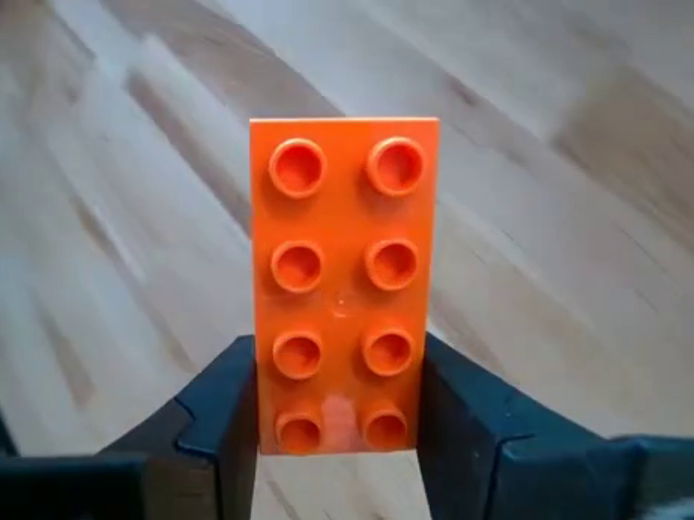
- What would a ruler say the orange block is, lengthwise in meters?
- around 0.061 m
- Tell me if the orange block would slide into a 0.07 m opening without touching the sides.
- yes
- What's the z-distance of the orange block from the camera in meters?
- around 0.085 m
